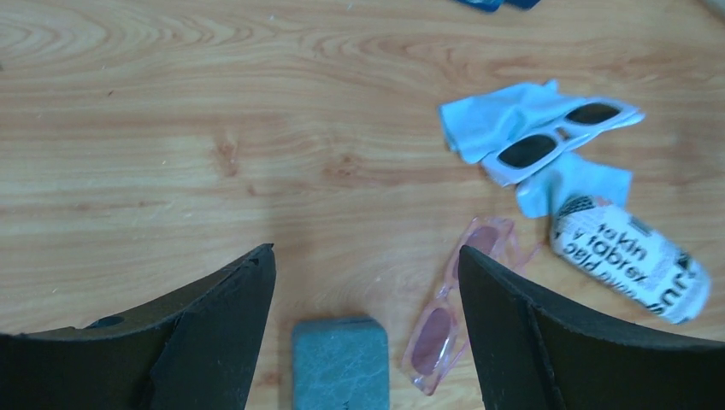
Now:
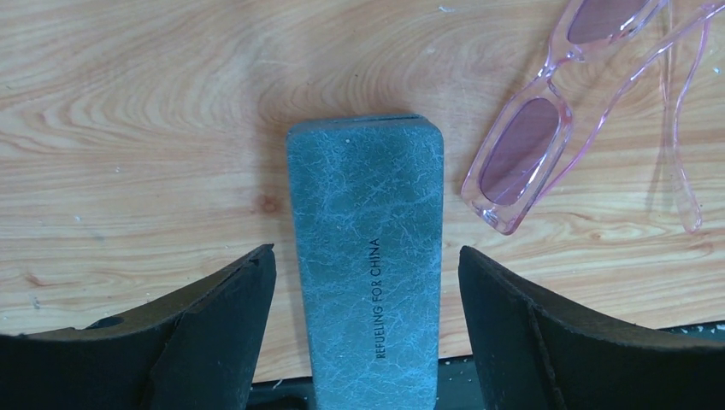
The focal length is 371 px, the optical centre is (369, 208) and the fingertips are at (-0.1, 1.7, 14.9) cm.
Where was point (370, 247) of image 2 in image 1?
[343, 407]
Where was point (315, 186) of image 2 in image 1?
[311, 366]
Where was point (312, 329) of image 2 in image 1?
out of view
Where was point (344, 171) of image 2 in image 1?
[329, 356]
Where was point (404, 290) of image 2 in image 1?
out of view
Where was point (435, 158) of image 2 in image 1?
[383, 346]
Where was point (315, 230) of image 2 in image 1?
[308, 396]
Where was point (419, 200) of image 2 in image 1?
[374, 373]
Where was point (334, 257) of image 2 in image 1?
out of view
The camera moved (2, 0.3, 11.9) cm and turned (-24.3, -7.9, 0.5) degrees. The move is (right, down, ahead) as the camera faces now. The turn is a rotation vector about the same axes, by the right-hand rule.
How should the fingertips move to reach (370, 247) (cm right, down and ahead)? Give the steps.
Match in image 1: (343, 407)
Lens distortion: small
Without the rotation = (343, 407) rotated by (24.3, 7.9, -0.5) degrees = (396, 233)
Shift in x = 396 - 370 = 26 px
Pixels from centre = 396 - 369 = 27 px
Depth = (focal length · move right - pixels from centre · move ahead) / shift = (371 · 2 - 27 · 11.9) / 26 = (742 - 321.3) / 26 = 420.7 / 26 = 16.2 cm
Right of the camera = (x - centre x) · depth / focal length = (370 - 369) · 16.2 / 371 = 0.0 cm
Down from the camera = (y - centre y) · depth / focal length = (247 - 208) · 16.2 / 371 = 1.7 cm
Offset = (right, down, depth) - fingertips = (0.0, 1.7, 16.2) - (-0.1, 1.7, 14.9) = (0.1, 0.0, 1.3) cm
Between the fingers? maybe
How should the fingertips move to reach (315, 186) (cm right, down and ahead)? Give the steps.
Match in image 1: (311, 366)
Lens distortion: small
Without the rotation = (311, 366) rotated by (24.3, 7.9, -0.5) degrees = (366, 199)
Shift in x = 366 - 315 = 51 px
Pixels from centre = 366 - 369 = -3 px
Depth = (focal length · move right - pixels from centre · move ahead) / shift = (371 · 2 - (-3) · 11.9) / 51 = (742 - (-35.7)) / 51 = 777.7 / 51 = 15.2 cm
Right of the camera = (x - centre x) · depth / focal length = (315 - 369) · 15.2 / 371 = -2.2 cm
Down from the camera = (y - centre y) · depth / focal length = (186 - 208) · 15.2 / 371 = -0.9 cm
Offset = (right, down, depth) - fingertips = (-2.2, -0.9, 15.2) - (-0.1, 1.7, 14.9) = (-2.1, -2.6, 0.3) cm
Between the fingers? no
